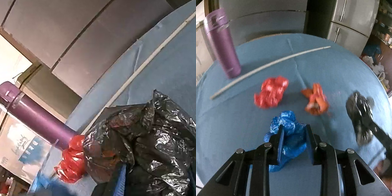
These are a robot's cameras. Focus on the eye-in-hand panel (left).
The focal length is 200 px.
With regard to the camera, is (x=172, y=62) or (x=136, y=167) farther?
(x=172, y=62)

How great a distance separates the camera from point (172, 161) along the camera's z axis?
0.335 ft

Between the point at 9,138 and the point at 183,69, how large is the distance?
1.396 meters

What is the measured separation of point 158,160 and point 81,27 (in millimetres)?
722

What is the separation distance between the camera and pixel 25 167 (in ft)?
5.072

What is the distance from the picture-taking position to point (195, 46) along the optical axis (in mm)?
281

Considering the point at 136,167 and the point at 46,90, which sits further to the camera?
the point at 46,90

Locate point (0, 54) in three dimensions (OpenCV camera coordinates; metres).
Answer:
(-0.994, -0.433, 1.766)

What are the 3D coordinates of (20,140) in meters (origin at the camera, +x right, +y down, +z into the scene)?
(-0.579, 0.289, 1.345)

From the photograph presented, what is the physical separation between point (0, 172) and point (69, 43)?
2099 millimetres

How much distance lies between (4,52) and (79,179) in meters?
1.804

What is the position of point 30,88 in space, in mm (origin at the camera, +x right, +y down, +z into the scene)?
(-385, -57, 1069)

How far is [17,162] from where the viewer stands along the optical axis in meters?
1.532

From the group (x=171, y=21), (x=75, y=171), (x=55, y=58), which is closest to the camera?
(x=75, y=171)

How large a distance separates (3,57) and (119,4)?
4.951 ft

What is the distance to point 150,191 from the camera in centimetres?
9.8

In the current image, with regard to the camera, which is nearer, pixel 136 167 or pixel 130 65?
pixel 136 167

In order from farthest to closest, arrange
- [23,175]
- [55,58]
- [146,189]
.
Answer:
[23,175], [55,58], [146,189]

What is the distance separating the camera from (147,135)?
0.384ft

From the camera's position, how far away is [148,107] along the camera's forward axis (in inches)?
5.02

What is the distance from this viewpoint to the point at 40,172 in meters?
0.581

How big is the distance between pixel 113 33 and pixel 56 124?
0.438m

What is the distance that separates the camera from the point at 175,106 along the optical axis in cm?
12.6
